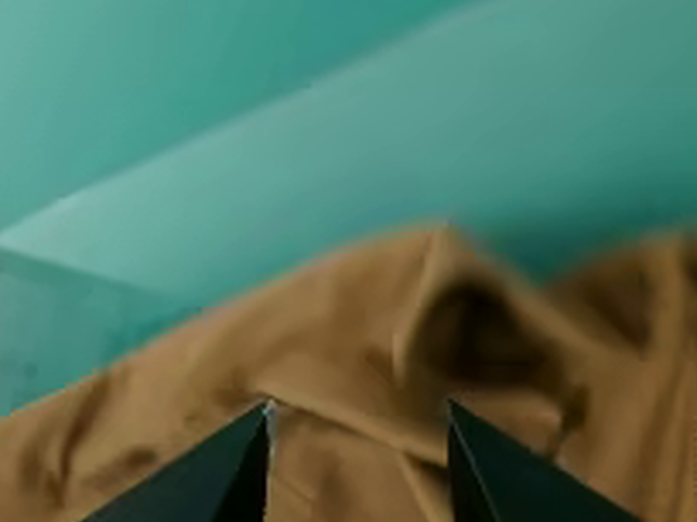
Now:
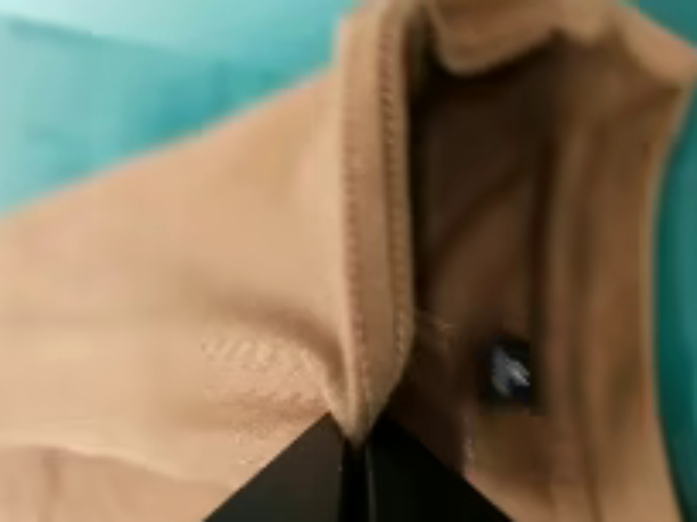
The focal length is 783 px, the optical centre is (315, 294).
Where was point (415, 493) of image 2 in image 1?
on the gripper
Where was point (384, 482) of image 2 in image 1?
on the gripper
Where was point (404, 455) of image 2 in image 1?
on the gripper
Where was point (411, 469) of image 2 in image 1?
on the gripper
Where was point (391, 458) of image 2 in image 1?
on the gripper
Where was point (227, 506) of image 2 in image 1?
on the gripper
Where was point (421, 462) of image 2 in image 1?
on the gripper
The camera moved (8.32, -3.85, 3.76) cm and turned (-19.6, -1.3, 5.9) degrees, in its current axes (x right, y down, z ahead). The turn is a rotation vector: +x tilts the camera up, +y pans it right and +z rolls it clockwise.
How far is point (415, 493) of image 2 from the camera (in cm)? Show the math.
Match in image 1: it moves with the camera, so can't triangulate
Estimated depth ~ 14.1 cm
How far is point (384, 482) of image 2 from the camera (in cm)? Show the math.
Match in image 1: it moves with the camera, so can't triangulate
Estimated depth ~ 14.7 cm
